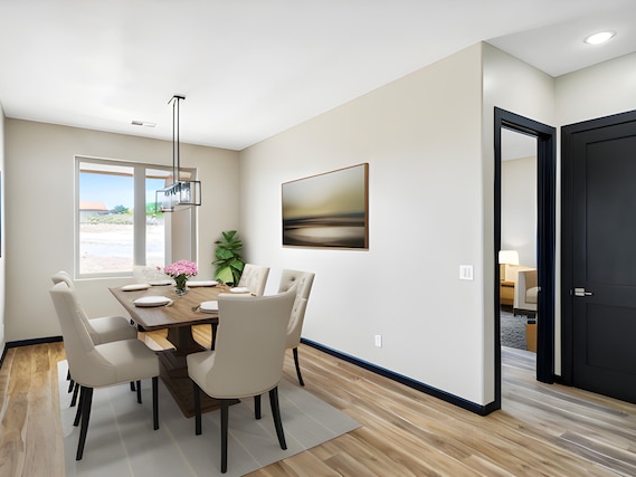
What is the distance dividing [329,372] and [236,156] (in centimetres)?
399

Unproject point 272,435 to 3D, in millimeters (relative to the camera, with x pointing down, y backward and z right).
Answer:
(1318, -2493, -310)

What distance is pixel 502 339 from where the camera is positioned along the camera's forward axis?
5.02 meters

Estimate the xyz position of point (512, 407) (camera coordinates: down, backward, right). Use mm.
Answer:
(1319, -2974, 1516)

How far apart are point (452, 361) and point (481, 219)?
3.75 ft

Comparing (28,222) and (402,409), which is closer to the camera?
(402,409)

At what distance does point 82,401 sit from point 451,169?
319 cm

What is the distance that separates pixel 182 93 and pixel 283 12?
1746 mm

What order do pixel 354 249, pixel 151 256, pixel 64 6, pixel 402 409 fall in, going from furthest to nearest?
1. pixel 151 256
2. pixel 354 249
3. pixel 402 409
4. pixel 64 6

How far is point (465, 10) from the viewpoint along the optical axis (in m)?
2.40

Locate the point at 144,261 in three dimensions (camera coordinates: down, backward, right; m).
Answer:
(0.34, -5.35, -2.53)

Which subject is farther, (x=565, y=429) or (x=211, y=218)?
(x=211, y=218)

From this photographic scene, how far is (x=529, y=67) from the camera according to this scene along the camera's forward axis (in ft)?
10.6

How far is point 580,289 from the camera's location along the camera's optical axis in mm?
3343

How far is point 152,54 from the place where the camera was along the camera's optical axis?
9.47 ft

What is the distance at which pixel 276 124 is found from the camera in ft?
15.8

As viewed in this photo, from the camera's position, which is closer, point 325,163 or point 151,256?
point 325,163

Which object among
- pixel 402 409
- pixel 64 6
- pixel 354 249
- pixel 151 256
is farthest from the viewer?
pixel 151 256

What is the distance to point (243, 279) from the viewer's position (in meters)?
4.18

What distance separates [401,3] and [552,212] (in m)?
2.32

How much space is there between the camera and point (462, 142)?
2.94 metres

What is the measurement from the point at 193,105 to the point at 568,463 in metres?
4.37

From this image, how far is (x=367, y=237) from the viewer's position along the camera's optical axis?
3.80 metres
